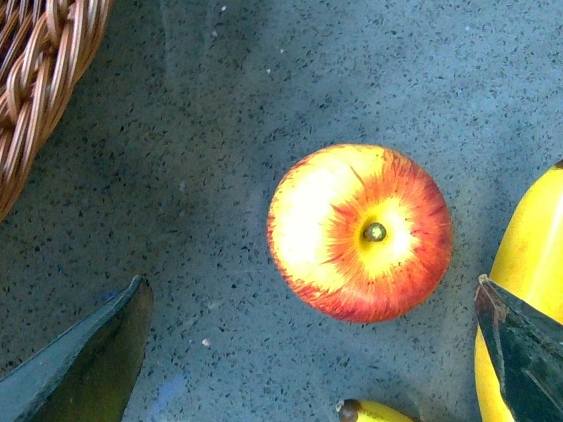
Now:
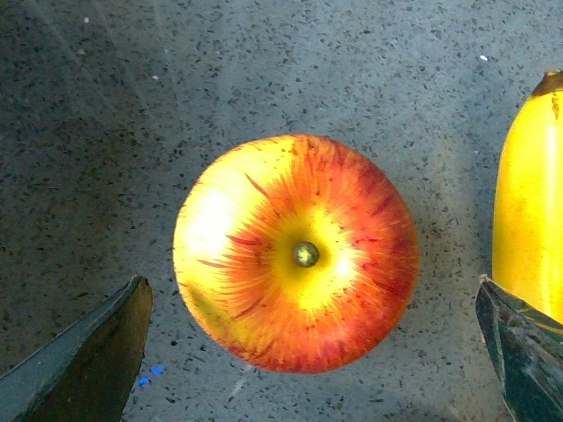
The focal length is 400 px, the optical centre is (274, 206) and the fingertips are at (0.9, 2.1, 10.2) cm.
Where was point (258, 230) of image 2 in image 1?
[352, 206]
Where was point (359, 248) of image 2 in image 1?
[415, 236]
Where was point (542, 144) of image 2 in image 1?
[553, 205]
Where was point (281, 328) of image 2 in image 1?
[350, 279]
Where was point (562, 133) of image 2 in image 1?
out of view
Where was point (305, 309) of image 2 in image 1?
[369, 270]
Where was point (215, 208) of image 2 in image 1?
[324, 184]
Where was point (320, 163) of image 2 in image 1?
[401, 170]
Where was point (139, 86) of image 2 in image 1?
[254, 74]
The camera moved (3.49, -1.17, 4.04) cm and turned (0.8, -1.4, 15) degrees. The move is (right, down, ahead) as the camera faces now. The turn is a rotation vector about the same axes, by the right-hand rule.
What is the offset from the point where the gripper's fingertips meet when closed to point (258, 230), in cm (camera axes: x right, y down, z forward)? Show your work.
Match in image 1: (352, 206)
Lens distortion: small
Without the rotation = (352, 206) rotated by (-0.8, 1.4, -15) degrees = (360, 190)
Shift in x = 360 − 258 = 102 px
Pixels from centre = 360 − 274 = 86 px
Depth = (focal length × move right − pixels from centre × move ahead) ÷ shift = (400 × 3.49 − 86 × 4.04) ÷ 102 = (1396 − 347.44) ÷ 102 = 1048.56 ÷ 102 = 10.3 cm
Right of the camera = (x − centre x) × depth ÷ focal length = (258 − 274) × 10.3 ÷ 400 = -0.4 cm
Down from the camera = (y − centre y) × depth ÷ focal length = (230 − 206) × 10.3 ÷ 400 = 0.6 cm
From the fingertips = (right, down, depth) − fingertips = (-0.4, 0.6, 10.3) − (0.9, 2.1, 10.2) = (-1.3, -1.5, 0.1) cm
Is that point where the fingertips would close? maybe
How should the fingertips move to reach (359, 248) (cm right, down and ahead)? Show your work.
Match in image 1: (415, 236)
Lens distortion: small
Without the rotation = (415, 236) rotated by (-0.8, 1.4, -15) degrees = (430, 203)
Shift in x = 430 − 359 = 71 px
Pixels from centre = 430 − 274 = 156 px
Depth = (focal length × move right − pixels from centre × move ahead) ÷ shift = (400 × 3.49 − 156 × 4.04) ÷ 71 = (1396 − 630.24) ÷ 71 = 765.76 ÷ 71 = 10.8 cm
Right of the camera = (x − centre x) × depth ÷ focal length = (359 − 274) × 10.8 ÷ 400 = 2.3 cm
Down from the camera = (y − centre y) × depth ÷ focal length = (248 − 206) × 10.8 ÷ 400 = 1.1 cm
From the fingertips = (right, down, depth) − fingertips = (2.3, 1.1, 10.8) − (0.9, 2.1, 10.2) = (1.4, -1.0, 0.6) cm
Is that point where the fingertips would close? maybe
